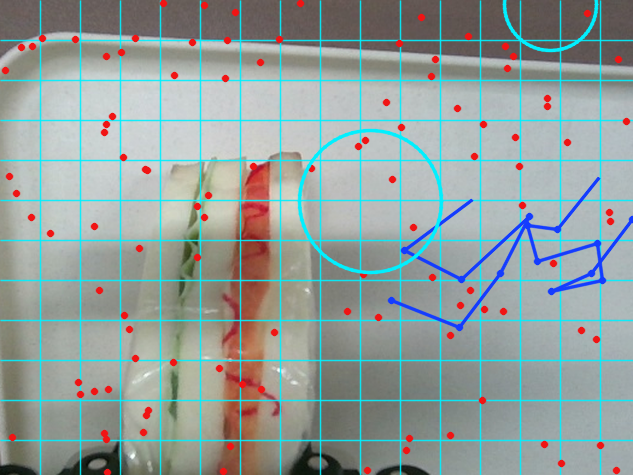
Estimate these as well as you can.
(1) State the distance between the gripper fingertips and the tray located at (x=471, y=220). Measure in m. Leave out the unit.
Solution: 0.134
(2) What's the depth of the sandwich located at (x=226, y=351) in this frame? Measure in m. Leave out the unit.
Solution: 0.115
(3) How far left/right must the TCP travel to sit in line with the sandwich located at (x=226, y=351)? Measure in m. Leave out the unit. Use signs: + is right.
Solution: 0.004
